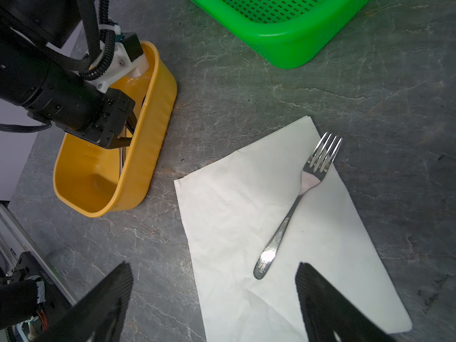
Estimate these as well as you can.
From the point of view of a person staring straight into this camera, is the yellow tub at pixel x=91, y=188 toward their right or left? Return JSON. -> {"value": "right"}
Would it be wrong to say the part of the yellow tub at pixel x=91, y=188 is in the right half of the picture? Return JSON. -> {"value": "yes"}
